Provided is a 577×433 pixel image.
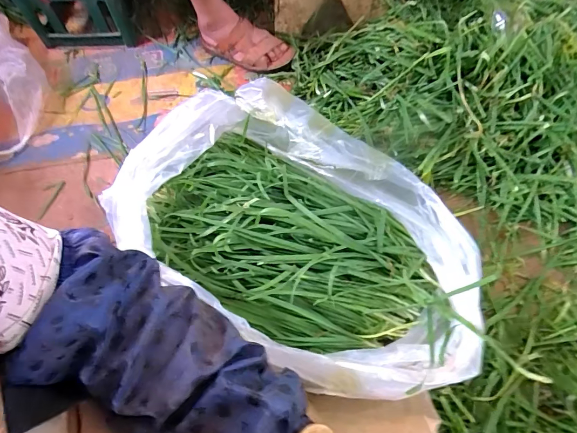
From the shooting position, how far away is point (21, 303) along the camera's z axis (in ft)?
0.647

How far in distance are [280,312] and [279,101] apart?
0.351 metres

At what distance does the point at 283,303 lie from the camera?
560mm

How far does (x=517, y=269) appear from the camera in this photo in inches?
28.72

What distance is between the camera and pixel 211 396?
0.675 ft

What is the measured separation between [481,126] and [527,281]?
0.308 metres

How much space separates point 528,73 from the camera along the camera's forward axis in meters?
0.752

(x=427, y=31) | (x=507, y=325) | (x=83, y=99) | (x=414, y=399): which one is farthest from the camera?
(x=83, y=99)

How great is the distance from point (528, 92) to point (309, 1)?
55.4 cm

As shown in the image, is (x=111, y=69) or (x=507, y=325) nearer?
(x=507, y=325)

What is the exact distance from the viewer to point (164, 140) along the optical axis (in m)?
0.555

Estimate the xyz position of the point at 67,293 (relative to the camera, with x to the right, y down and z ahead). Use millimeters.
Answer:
(-133, 46, 206)

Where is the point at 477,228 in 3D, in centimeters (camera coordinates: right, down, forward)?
(38.2, 2.4, 76.5)

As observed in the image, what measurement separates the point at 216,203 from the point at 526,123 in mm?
619

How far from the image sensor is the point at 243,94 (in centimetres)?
58.8

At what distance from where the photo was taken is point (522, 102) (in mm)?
726

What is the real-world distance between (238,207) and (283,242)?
0.089m

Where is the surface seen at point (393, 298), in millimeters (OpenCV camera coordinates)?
(172, 136, 612)

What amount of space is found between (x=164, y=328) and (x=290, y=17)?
3.094 ft

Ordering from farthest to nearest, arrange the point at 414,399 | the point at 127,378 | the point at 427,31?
the point at 427,31 → the point at 414,399 → the point at 127,378

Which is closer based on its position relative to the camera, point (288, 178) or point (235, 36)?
point (288, 178)

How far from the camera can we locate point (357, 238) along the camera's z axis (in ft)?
1.952

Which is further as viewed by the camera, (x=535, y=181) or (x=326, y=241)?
(x=535, y=181)
